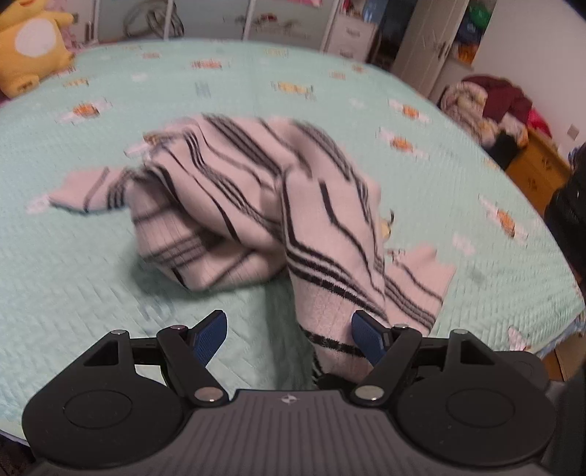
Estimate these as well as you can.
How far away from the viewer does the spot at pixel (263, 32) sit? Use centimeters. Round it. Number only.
171
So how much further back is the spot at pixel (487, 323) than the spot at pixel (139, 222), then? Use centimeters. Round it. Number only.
9
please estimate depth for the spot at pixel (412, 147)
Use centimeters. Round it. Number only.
62
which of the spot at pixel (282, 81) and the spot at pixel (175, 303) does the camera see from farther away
spot at pixel (282, 81)
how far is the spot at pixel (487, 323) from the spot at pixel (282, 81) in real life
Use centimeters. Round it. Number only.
81
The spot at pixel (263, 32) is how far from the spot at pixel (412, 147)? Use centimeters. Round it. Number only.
194
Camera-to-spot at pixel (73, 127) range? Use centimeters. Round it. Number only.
39
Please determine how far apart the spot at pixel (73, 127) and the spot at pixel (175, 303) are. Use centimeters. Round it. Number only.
48
